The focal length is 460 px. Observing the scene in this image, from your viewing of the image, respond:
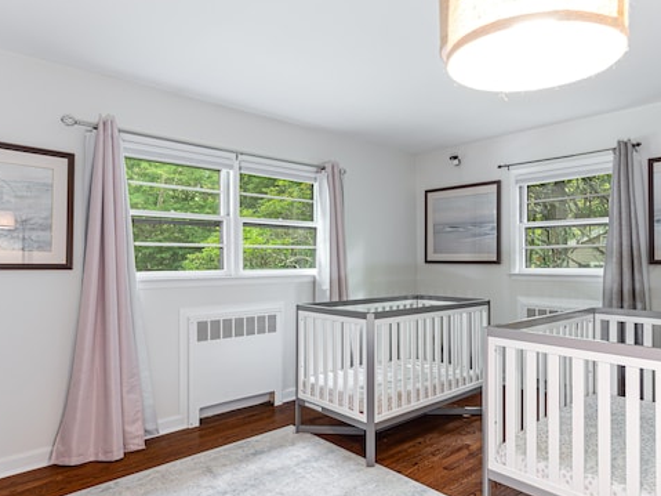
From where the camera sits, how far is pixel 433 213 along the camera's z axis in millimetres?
4749

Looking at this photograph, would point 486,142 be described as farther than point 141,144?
Yes

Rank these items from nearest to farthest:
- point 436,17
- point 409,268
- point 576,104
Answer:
point 436,17
point 576,104
point 409,268

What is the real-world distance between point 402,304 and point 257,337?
4.32 feet

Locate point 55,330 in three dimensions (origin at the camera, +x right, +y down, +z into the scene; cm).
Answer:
(-160, 49, 276)

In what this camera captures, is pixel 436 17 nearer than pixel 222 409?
Yes

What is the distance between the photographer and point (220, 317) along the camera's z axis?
3413 millimetres

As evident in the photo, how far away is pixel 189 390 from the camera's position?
325 cm

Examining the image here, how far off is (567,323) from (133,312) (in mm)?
2624

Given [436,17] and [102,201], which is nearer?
[436,17]

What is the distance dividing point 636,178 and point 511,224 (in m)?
1.06

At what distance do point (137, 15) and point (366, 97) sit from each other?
60.5 inches

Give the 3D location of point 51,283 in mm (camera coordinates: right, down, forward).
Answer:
(-1612, 212, 2757)

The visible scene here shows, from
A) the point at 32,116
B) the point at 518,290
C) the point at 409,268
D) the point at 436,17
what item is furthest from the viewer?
the point at 409,268

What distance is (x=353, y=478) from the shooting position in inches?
95.7

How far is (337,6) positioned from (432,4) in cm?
43

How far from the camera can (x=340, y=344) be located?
2.92 metres

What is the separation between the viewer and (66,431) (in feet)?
8.87

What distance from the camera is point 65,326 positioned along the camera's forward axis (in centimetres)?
280

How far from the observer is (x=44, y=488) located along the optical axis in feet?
7.97

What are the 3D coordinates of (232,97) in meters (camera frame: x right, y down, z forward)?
(-0.68, -1.04, 3.29)

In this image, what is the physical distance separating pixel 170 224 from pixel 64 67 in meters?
1.11

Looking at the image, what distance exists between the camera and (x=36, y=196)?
8.91 ft
